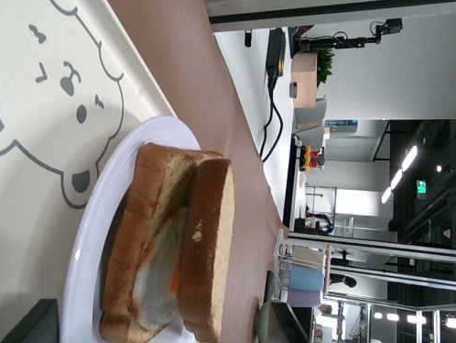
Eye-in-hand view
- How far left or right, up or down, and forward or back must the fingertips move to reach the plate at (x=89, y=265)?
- left 3.4 centimeters, up 2.7 centimeters, back 0.3 centimeters
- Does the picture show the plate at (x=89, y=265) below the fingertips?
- no
